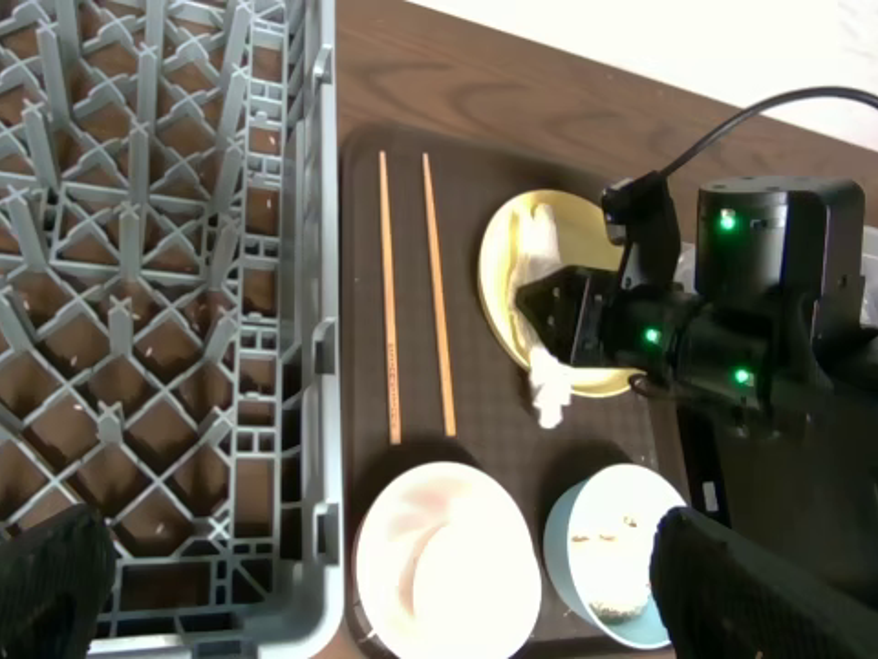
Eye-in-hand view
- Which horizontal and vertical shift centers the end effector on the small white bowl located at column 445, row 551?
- right 48 mm and down 234 mm
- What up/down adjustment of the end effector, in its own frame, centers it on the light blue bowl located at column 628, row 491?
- down 238 mm
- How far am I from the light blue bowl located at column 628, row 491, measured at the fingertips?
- 417 mm
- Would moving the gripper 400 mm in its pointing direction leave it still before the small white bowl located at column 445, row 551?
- nope
